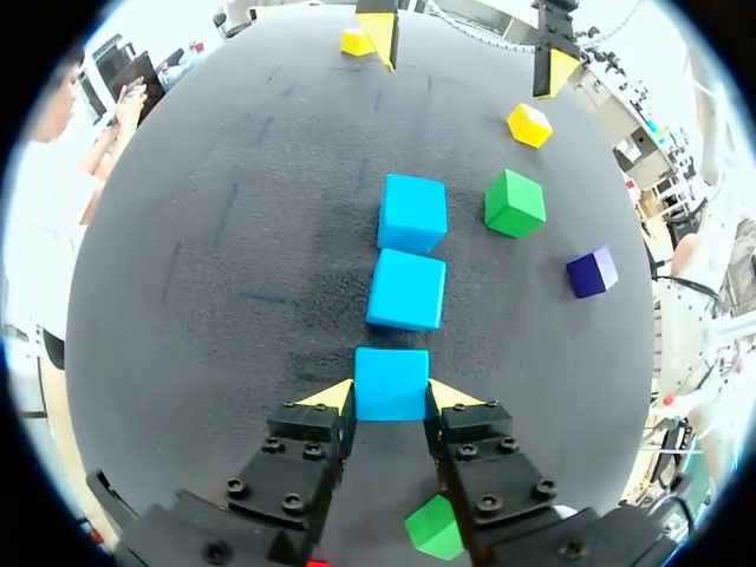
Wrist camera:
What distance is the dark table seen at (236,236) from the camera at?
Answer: 127 mm
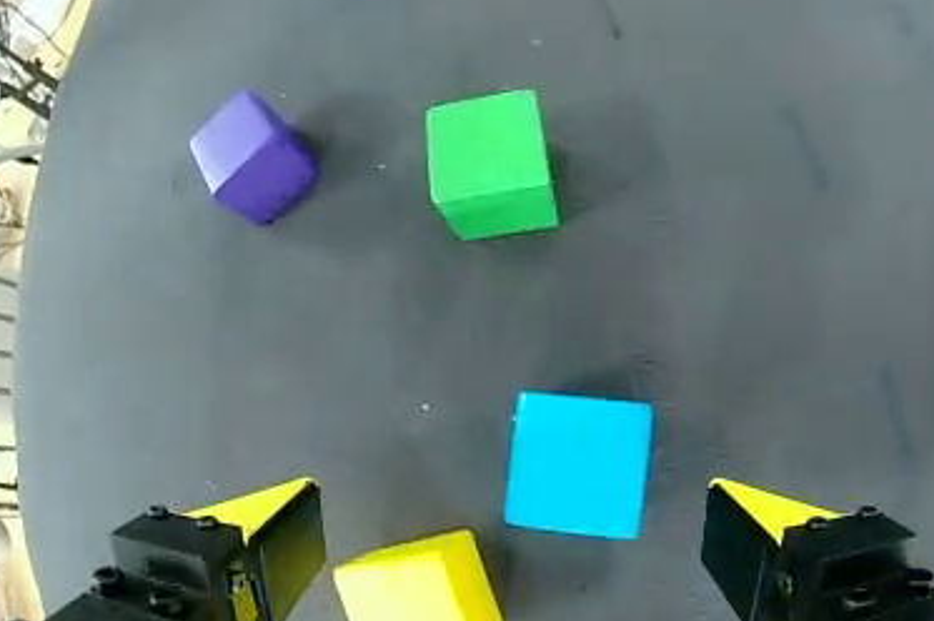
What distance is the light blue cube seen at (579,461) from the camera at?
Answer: 111 mm
